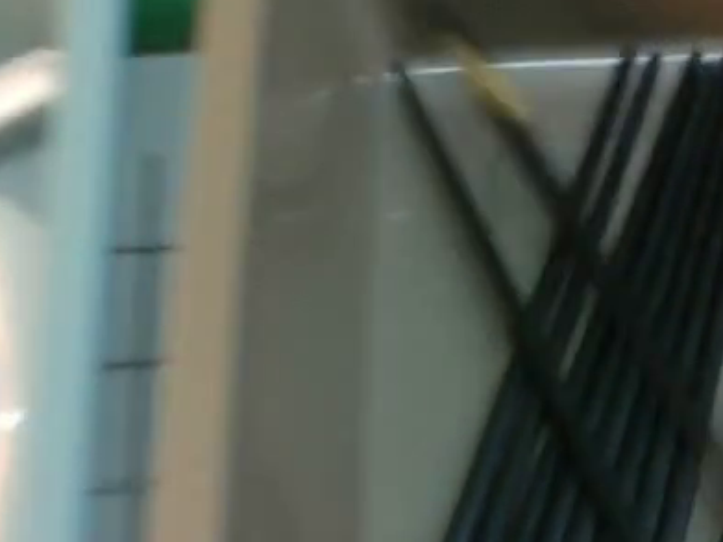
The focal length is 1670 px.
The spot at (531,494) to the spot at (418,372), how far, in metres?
Around 0.049 metres
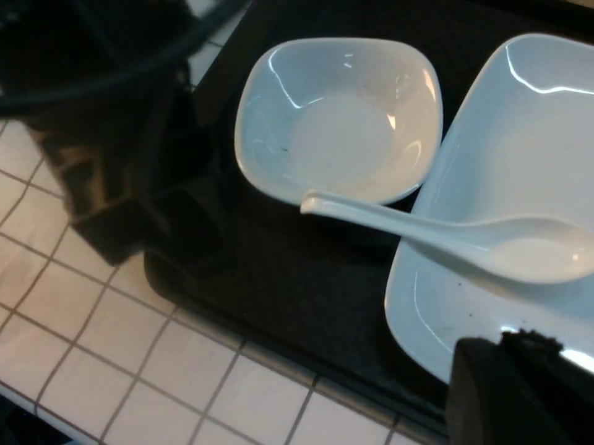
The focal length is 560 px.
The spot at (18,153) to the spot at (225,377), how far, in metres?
Around 0.229 metres
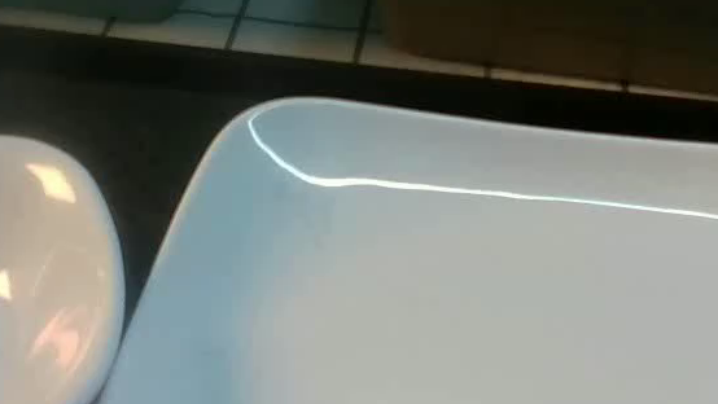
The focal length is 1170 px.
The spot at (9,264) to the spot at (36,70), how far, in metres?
Around 0.110 metres
